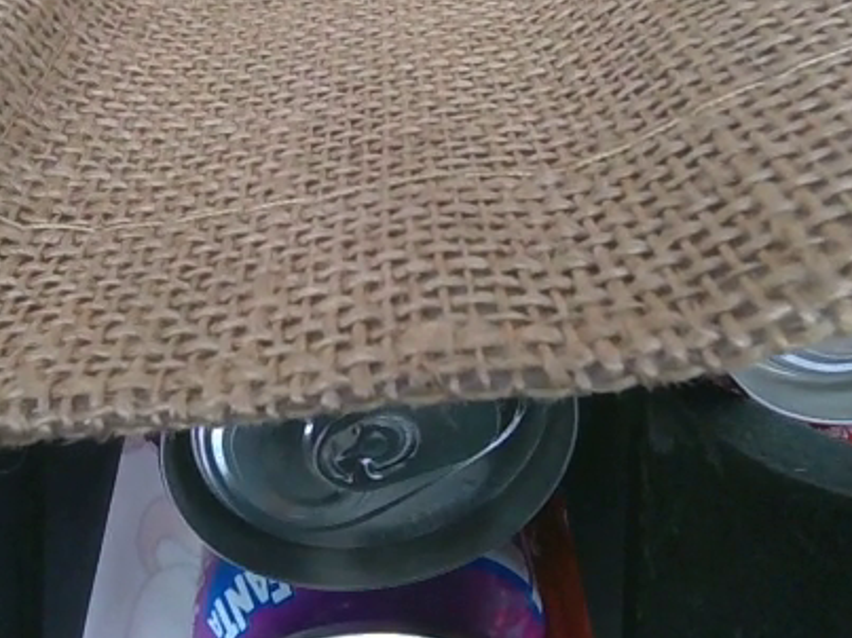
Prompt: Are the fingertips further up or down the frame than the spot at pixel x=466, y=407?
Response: Up.

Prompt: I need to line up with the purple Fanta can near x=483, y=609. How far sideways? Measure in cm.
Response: Right 2.3 cm.

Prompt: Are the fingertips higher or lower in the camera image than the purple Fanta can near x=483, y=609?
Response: Higher.

